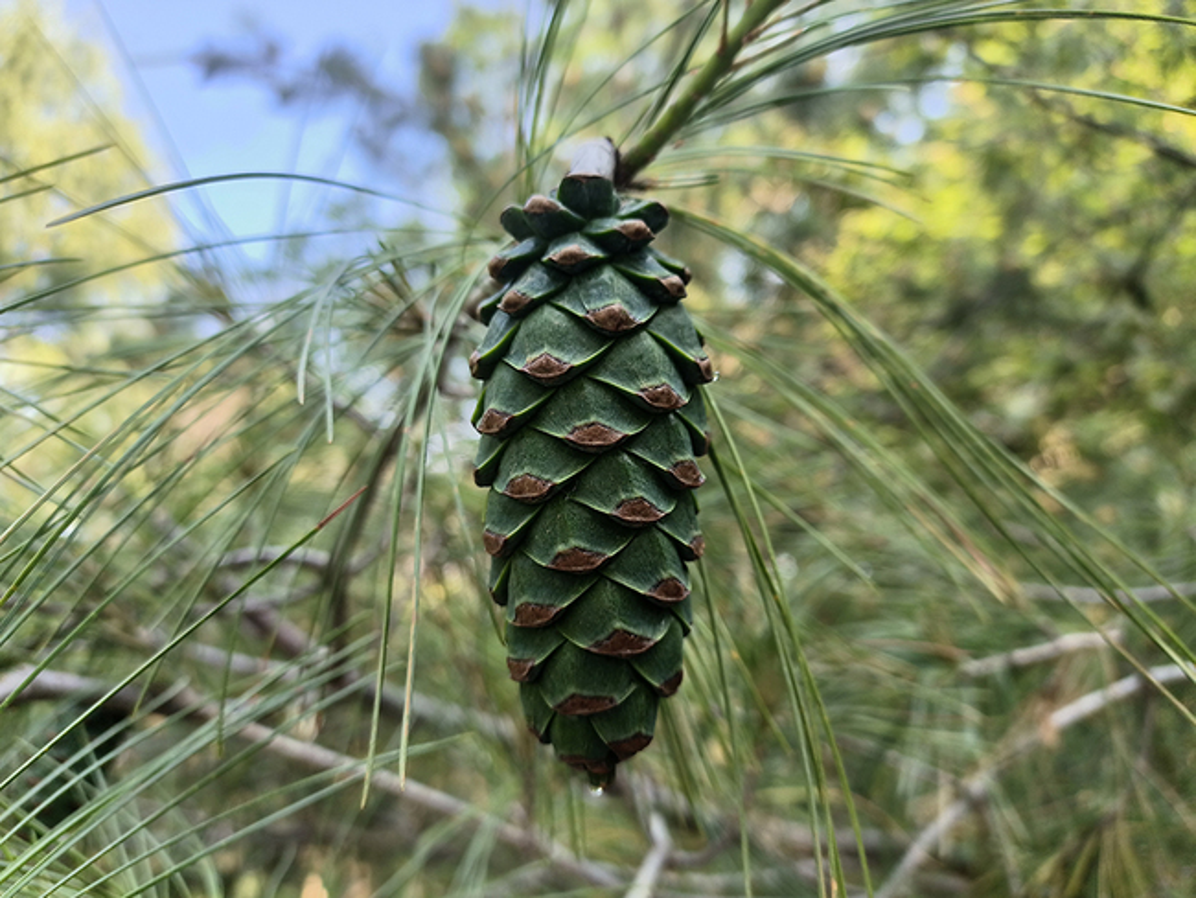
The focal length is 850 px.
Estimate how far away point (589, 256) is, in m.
0.19
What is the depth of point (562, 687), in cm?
18.5
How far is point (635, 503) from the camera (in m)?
0.18
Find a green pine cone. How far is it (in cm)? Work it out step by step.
Pixel: (591, 468)
Endpoints: (586, 175), (597, 782)
Span in the image = √((597 - 586)² + (782 - 175)²) = 607 px
True span ≈ 13.5 cm
Distance = focal length · true span / span in the image = 850 · 13.5 / 607 = 18.9 cm
